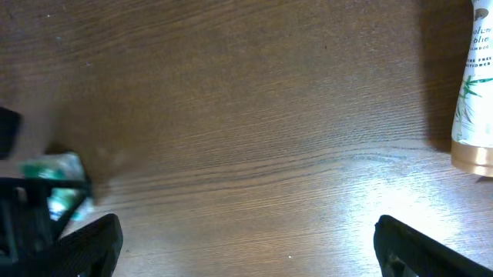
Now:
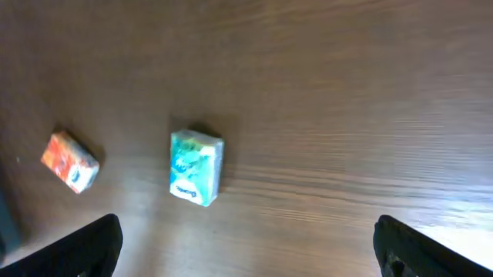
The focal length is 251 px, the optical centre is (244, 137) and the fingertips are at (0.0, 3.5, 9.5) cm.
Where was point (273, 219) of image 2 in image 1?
[175, 222]
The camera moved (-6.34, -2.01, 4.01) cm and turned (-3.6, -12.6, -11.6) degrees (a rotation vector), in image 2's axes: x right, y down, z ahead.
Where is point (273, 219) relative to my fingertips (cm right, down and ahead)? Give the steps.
Match in image 1: (175, 222)
Lens distortion: small
With the camera's turn undone = (175, 222) rotated by (3.6, 12.6, 11.6) degrees = (219, 193)
Disparity in x = 219 - 273 = -54 px
Pixels from centre = 219 - 244 = -25 px
Depth = (focal length * move right - pixels from centre * move ahead) / disparity = (251 * (-6.34) - (-25) * 4.01) / (-54) = (-1591.34 - (-100.25)) / (-54) = -1491.09 / (-54) = 27.6 cm
Right of the camera = (x - centre x) * depth / focal length = (273 - 244) * 27.6 / 251 = 3.2 cm
Down from the camera = (y - centre y) * depth / focal length = (219 - 137) * 27.6 / 251 = 9.0 cm
Offset = (right, down, depth) - fingertips = (3.2, 9.0, 27.6) - (0.0, 3.5, 9.5) = (3.2, 5.5, 18.1) cm
If I closed now, would that point be between the fingertips? no
